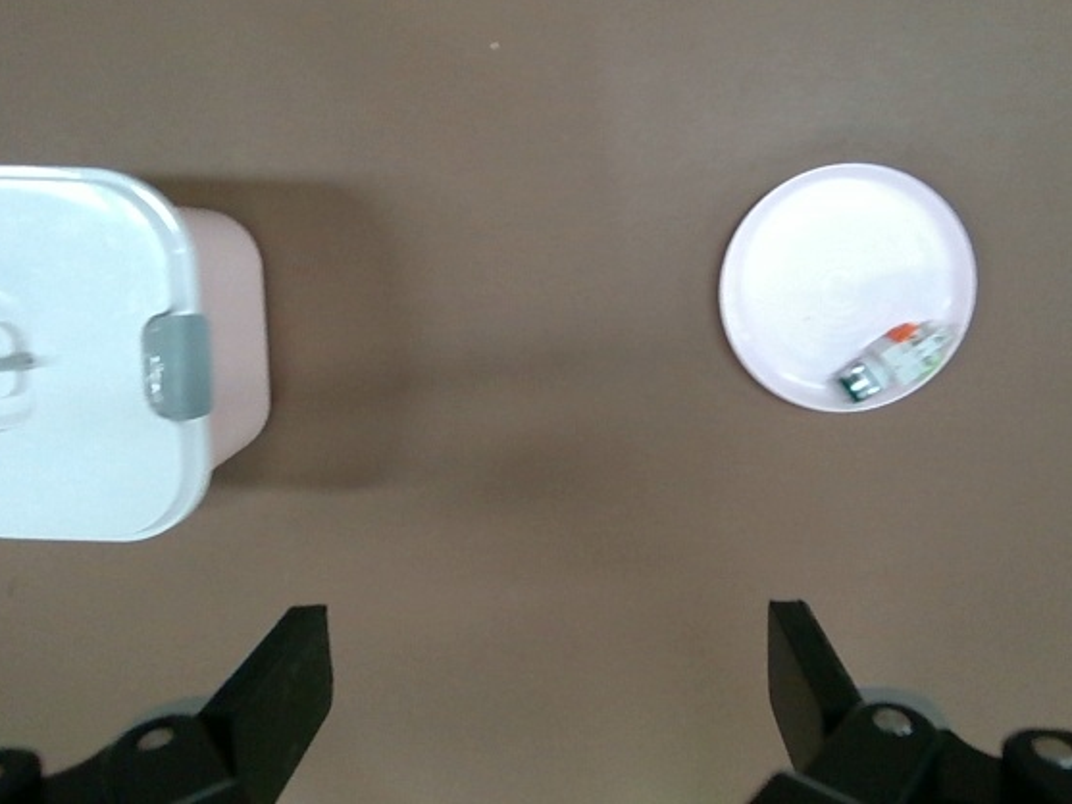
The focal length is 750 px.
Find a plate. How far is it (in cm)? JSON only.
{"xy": [853, 251], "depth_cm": 56.0}
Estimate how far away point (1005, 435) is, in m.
0.576
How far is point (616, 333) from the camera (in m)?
0.587
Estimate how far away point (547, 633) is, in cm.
63.1
